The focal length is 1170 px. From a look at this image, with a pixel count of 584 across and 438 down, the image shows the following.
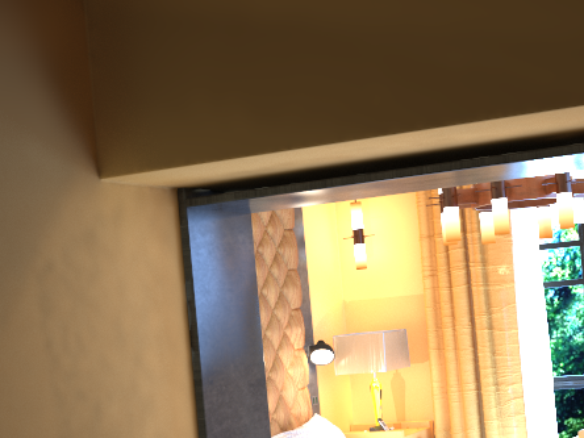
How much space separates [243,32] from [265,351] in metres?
3.94

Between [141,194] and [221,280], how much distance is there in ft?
2.10

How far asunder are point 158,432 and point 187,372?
344mm

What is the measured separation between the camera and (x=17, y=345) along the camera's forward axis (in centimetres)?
419

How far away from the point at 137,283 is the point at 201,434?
0.76 metres

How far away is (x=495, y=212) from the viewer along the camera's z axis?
6463mm

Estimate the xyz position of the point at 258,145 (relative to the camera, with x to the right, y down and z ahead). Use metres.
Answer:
(-0.12, -0.27, 4.43)

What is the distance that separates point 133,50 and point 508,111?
5.10 ft

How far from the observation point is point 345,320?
9501 millimetres

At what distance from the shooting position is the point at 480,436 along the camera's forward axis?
8.75 meters

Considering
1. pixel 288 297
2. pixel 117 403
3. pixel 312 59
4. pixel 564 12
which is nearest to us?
pixel 564 12

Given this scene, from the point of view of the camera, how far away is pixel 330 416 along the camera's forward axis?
906 cm

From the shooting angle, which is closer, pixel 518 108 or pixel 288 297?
pixel 518 108

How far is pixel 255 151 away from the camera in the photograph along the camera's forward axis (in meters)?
4.43

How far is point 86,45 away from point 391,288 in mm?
4974

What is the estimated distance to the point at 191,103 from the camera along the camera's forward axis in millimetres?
4565

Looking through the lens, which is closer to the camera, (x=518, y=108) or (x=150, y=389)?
(x=518, y=108)

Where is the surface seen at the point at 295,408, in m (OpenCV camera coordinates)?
(0.02, 1.37, 8.39)

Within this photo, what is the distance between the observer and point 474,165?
4.61 meters

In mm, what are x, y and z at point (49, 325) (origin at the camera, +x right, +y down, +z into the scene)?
(-886, 394, 4354)

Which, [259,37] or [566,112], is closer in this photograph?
[566,112]

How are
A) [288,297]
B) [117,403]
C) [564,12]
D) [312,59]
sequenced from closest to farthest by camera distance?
[564,12]
[312,59]
[117,403]
[288,297]

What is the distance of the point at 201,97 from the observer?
4547 mm
